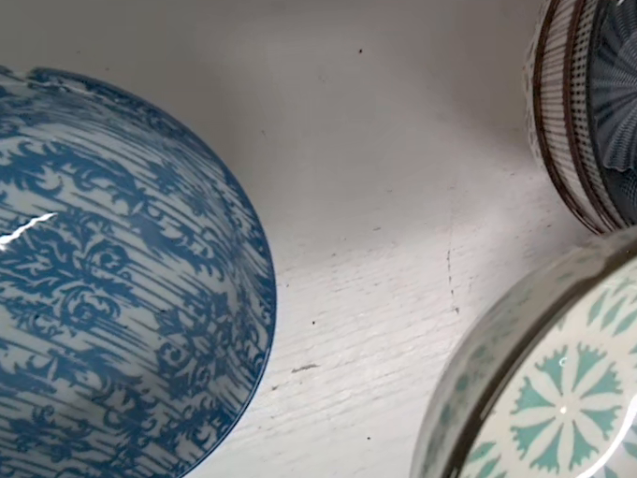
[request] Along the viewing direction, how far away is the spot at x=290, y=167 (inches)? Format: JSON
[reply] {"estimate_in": 9.7}
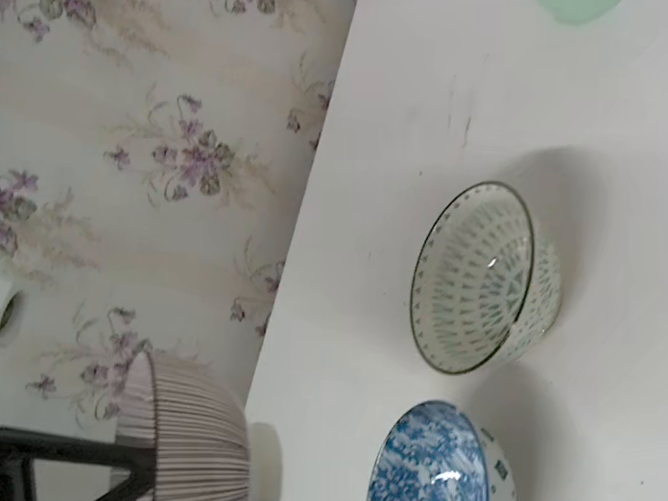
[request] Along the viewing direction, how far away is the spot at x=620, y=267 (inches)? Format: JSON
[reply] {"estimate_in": 14.1}
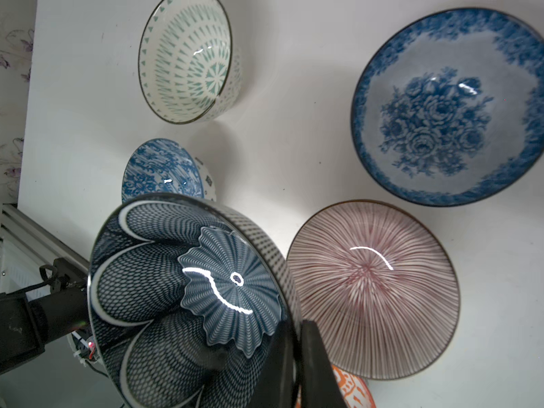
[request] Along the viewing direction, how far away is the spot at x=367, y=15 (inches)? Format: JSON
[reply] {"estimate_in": 7.9}
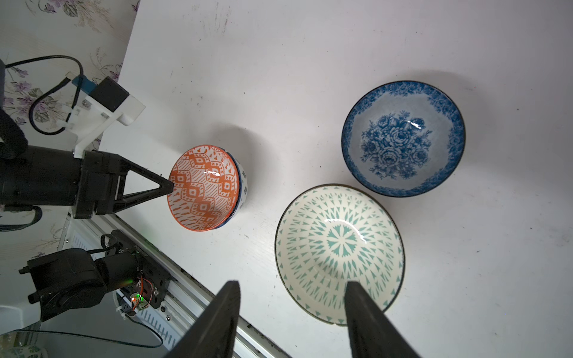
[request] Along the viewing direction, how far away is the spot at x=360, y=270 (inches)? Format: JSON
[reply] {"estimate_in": 8.4}
